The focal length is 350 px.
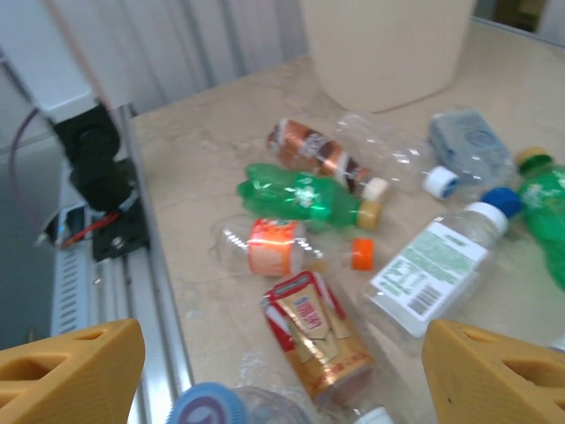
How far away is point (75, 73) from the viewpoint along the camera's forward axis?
36.0cm

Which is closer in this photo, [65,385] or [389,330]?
[65,385]

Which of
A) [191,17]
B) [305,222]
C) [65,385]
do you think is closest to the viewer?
[65,385]

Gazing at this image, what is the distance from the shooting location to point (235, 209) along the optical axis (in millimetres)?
446

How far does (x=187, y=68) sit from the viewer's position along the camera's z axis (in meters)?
0.725

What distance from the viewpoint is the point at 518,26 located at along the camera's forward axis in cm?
73.7

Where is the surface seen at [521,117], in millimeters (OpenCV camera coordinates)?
(329, -126, 471)

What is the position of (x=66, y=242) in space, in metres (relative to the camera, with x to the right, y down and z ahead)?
(-0.273, 0.042, 0.441)

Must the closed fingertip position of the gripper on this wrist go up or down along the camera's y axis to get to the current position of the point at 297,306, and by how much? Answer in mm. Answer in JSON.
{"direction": "down", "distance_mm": 43}

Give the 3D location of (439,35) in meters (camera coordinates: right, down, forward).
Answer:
(0.211, -0.231, 0.457)

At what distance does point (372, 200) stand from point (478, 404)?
0.328 metres

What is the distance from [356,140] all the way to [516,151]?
7.99 inches

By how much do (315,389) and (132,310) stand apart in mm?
221

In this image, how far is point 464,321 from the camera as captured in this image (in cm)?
29.9

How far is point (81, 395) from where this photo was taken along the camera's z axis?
2.71 inches

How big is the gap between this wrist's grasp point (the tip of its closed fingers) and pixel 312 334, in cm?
17.9

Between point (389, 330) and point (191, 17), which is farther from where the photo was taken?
point (191, 17)

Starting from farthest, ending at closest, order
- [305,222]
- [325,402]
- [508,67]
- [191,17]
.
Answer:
[191,17] → [508,67] → [305,222] → [325,402]

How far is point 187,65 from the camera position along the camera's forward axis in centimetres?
72.1

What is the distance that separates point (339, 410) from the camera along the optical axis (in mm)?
255

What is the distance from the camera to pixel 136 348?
92 mm

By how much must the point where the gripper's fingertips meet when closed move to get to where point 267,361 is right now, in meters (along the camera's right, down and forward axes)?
(-0.012, 0.100, 0.213)

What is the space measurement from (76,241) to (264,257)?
27.6cm

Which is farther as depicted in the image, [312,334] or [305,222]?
[305,222]

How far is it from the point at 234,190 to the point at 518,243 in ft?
1.086

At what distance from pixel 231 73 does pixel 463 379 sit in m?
0.785

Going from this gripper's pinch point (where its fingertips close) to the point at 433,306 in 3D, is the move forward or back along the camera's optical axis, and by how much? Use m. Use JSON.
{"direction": "forward", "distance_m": 0.177}
